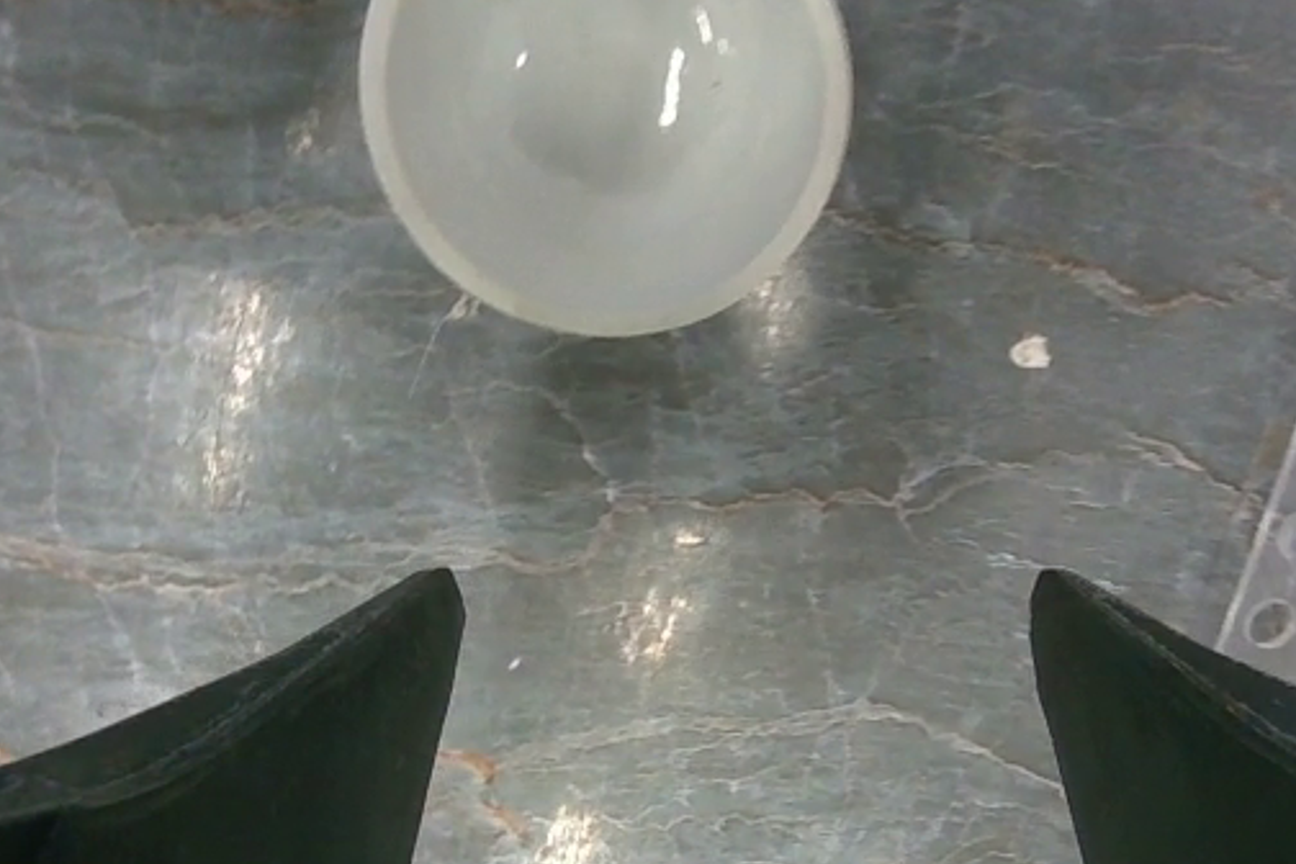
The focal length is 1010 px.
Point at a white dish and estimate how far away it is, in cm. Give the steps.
Position in the image: (610, 70)
Edges: (361, 84), (849, 84)
Span in pixels = 849 - 361 = 488 px
Actual span ≈ 6.5 cm
Depth = focal length * actual span / span in pixels = 1010 * 6.5 / 488 = 13.5 cm
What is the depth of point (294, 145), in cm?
15.3
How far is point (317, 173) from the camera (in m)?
0.15
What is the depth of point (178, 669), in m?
0.18
